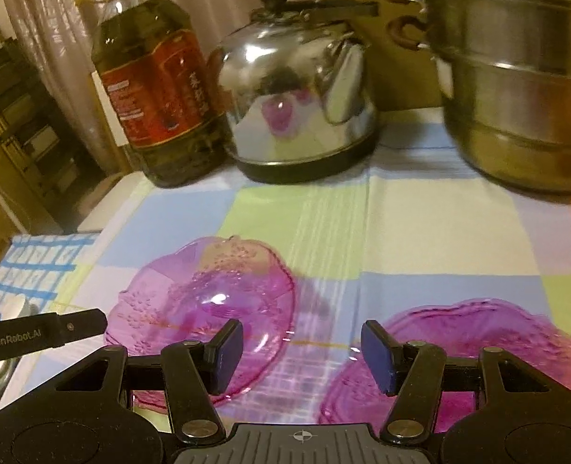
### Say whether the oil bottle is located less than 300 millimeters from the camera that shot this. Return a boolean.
False

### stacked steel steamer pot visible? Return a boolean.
True

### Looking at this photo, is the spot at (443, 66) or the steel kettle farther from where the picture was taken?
The steel kettle.

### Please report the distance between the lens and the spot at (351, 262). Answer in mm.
334 millimeters.

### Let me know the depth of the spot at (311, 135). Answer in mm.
416 millimeters.

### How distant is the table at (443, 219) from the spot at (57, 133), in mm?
2393 millimeters.

